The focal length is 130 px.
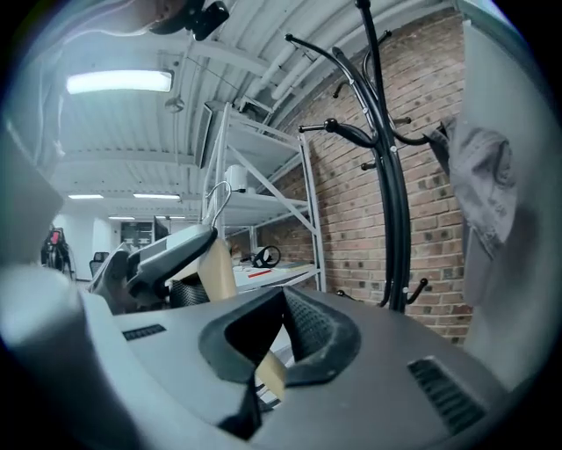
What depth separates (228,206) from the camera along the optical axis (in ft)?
2.422

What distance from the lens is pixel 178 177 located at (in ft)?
8.413

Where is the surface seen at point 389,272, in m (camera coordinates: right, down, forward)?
(0.206, 0.093, 0.211)

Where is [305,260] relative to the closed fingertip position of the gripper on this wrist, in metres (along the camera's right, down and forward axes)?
(0.180, 0.236, 0.921)

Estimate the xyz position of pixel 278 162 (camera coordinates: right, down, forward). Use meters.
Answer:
(-0.039, -0.532, 1.082)

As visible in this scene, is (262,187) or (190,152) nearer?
(262,187)

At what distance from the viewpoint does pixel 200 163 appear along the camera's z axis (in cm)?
190.8

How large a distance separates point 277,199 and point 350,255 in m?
0.544

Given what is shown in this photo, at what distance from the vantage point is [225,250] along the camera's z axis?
0.120 metres

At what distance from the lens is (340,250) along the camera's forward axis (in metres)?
0.798

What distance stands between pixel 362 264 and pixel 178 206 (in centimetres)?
447.1

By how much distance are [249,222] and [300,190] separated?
63.8 cm

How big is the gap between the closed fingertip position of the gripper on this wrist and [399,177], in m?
0.258

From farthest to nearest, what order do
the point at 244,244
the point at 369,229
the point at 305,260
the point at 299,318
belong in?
the point at 244,244 → the point at 305,260 → the point at 369,229 → the point at 299,318

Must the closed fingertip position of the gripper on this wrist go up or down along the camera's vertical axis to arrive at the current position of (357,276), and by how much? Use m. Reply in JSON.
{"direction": "down", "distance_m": 0.256}

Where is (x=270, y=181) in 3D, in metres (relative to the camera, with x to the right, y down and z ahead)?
(-0.132, -0.454, 1.377)

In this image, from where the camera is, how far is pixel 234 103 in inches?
47.73

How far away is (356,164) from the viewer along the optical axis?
70.0 cm

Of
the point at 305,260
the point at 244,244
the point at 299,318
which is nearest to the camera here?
the point at 299,318

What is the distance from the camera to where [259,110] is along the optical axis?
1.336 m

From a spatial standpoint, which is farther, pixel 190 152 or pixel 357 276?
pixel 190 152

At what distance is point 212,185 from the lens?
1.280 m

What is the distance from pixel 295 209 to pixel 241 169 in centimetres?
44.3

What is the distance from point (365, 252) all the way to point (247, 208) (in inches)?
29.82

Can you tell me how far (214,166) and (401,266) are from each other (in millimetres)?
1235

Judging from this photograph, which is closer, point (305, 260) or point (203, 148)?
point (305, 260)

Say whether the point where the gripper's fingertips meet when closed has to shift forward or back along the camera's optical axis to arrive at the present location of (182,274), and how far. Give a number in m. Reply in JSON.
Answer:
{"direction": "forward", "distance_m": 0.024}
